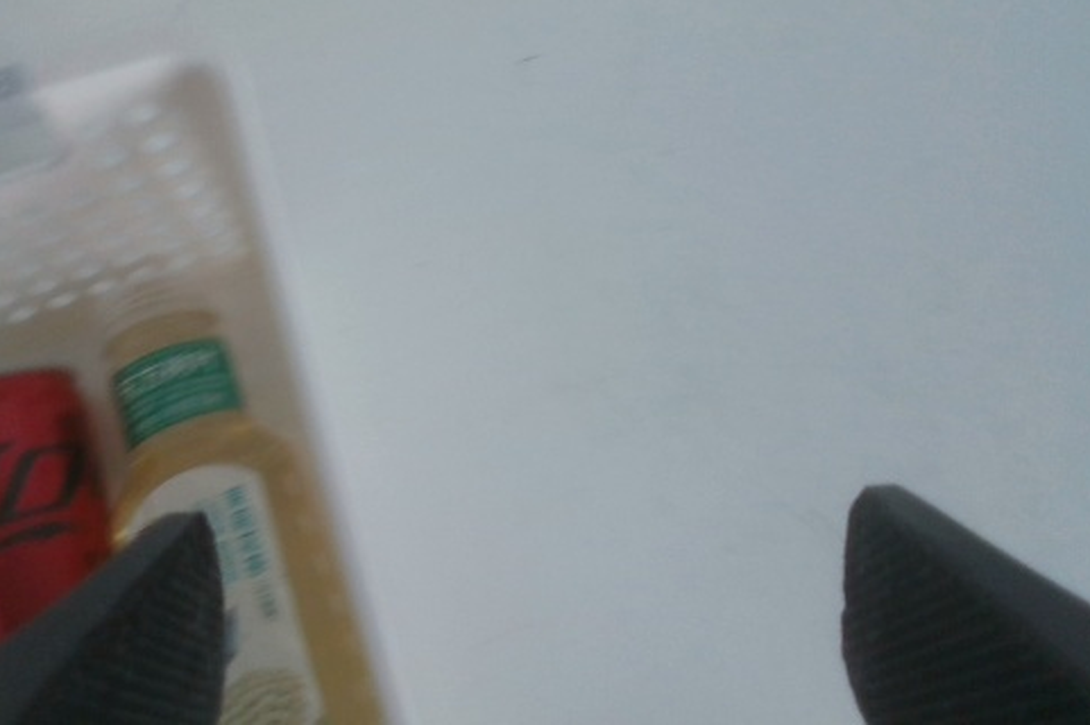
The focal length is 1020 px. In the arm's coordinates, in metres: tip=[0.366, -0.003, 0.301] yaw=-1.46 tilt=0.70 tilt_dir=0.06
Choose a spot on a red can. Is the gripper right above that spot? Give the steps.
Red can: at (3, 504)
Going straight down, the gripper lands at: (496, 651)
Gap right in the image ≈ -0.157 m
Gap up in the image ≈ 0.047 m
Image right, in the arm's axes = (cos(yaw), sin(yaw)) = (cos(-1.46), sin(-1.46)) = (0.111, -0.994)
Image up, in the arm's axes = (-sin(yaw), cos(yaw)) = (0.994, 0.111)
Move = gap right × image right + gap up × image up = -0.157 × (0.111, -0.994) + 0.047 × (0.994, 0.111) = (0.029, 0.161) m
Goal = tip + move = (0.366, -0.003) + (0.029, 0.161) = (0.395, 0.158) m
Distance to move = √(0.029² + 0.161²) = 0.164 m
Lined up (within 0.02 m)? 0.164 ≥ 0.02, so no
